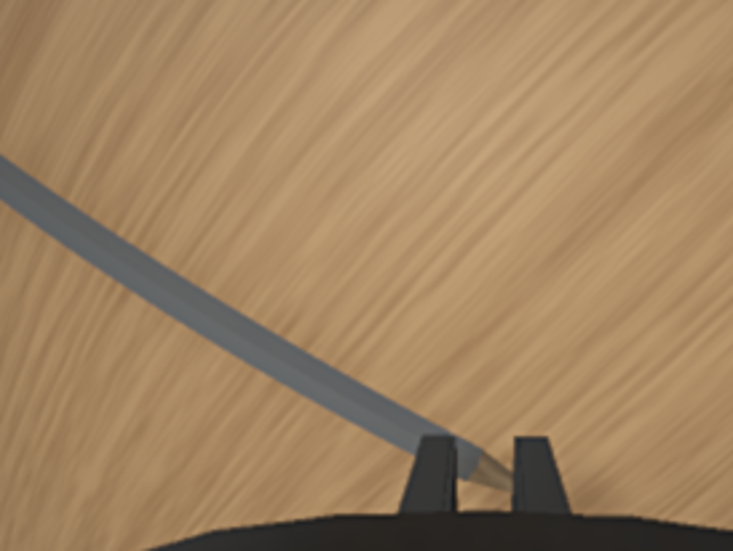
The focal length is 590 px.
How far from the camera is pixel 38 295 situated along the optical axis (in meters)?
0.11

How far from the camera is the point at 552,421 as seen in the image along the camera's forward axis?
0.10 metres

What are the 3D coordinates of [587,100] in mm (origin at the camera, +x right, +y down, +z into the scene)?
(32, -26, 81)

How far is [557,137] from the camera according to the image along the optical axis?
84 millimetres

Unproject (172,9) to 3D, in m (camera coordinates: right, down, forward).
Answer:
(-0.033, -0.042, 0.087)

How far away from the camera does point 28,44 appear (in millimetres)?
92

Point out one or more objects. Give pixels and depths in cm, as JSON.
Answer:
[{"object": "pencil", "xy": [201, 306], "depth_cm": 9.5}]

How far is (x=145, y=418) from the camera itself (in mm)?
112

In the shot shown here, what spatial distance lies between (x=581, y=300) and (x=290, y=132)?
53 millimetres

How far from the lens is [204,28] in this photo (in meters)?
0.09

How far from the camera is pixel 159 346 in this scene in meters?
0.11

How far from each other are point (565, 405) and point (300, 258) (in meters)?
0.05

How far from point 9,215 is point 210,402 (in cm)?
5.4

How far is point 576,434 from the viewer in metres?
0.10
